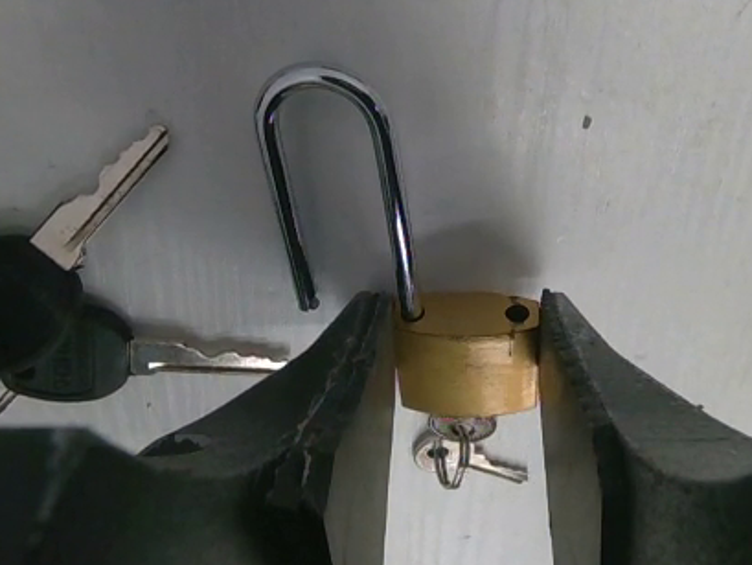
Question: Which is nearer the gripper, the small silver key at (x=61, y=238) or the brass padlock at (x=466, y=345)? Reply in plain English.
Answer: The brass padlock is nearest.

